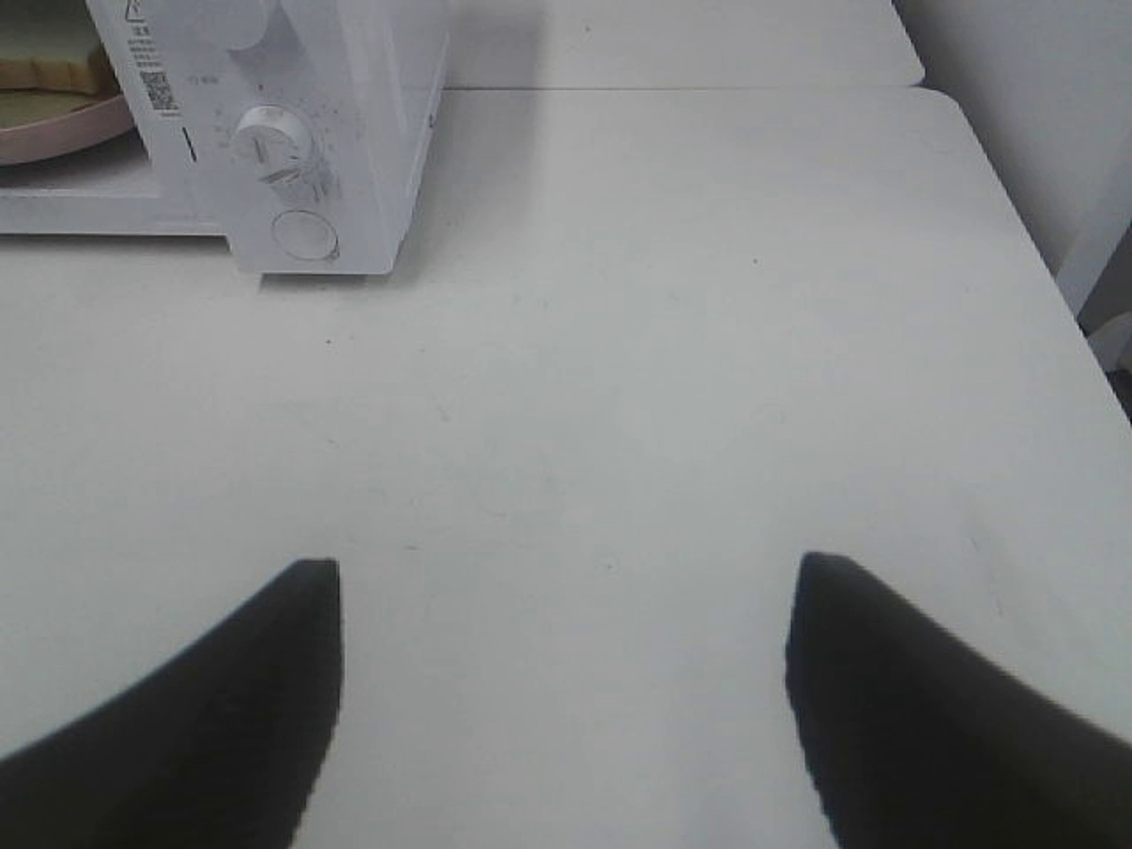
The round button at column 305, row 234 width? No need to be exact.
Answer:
0.03 meters
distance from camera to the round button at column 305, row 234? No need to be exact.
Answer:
0.51 meters
